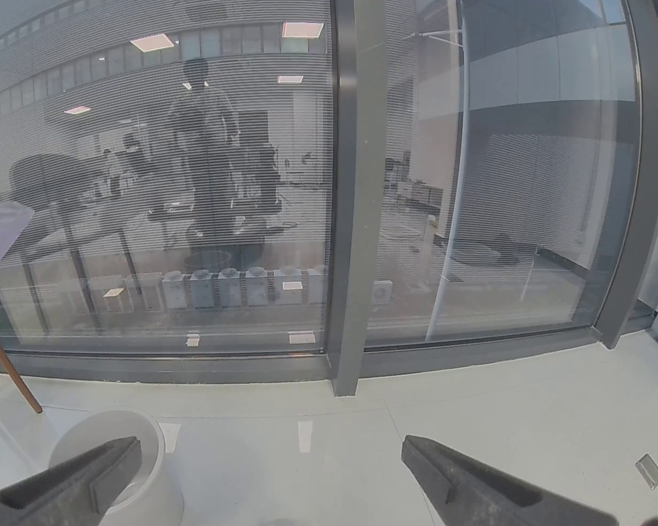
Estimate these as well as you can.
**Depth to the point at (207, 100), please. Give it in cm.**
60 cm

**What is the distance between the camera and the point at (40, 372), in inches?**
25 in

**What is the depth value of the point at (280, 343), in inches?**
34 in

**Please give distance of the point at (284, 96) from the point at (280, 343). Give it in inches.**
28 in

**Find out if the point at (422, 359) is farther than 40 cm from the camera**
Yes

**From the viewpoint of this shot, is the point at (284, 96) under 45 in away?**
Yes

